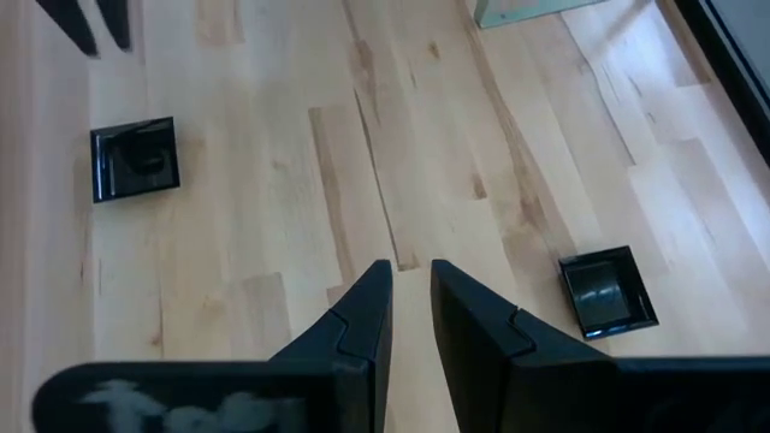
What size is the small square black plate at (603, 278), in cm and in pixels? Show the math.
Real size: about 6.1 cm
Opposite edges: (596, 252), (620, 332)
Size in pixels = sqrt((620 - 596)^2 + (332 - 252)^2) = 84 px
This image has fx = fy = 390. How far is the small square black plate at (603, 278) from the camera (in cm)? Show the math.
Depth = focal length * real size / size in pixels = 390 * 6.1 / 84 = 28.3 cm
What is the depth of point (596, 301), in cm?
29.7
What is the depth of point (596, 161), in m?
0.34
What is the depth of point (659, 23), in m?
0.40
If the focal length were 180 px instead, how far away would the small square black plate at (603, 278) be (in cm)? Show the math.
Depth = focal length * real size / size in pixels = 180 * 6.1 / 84 = 13.1 cm
